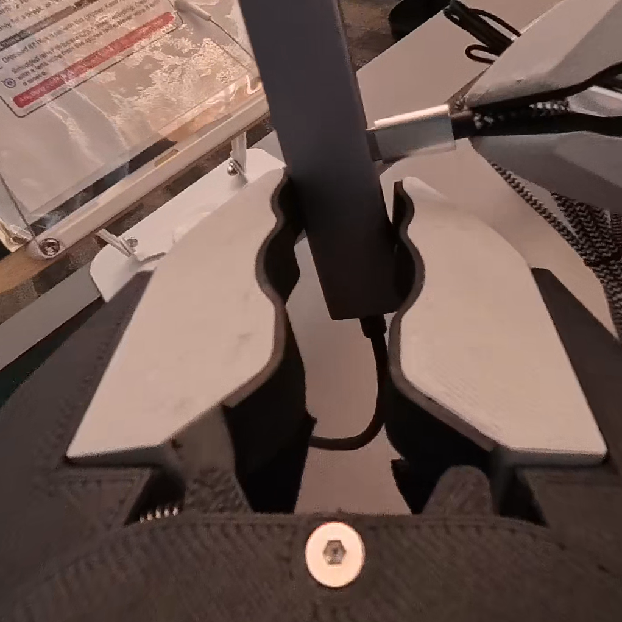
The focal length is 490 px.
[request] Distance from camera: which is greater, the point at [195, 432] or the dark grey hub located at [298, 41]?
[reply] dark grey hub located at [298, 41]
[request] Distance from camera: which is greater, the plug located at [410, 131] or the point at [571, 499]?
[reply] plug located at [410, 131]
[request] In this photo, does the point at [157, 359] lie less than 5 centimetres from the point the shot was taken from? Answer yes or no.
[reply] No
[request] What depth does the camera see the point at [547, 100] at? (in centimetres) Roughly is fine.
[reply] 9
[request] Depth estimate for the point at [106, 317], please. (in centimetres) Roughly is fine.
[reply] 9
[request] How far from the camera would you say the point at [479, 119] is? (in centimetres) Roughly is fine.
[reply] 10
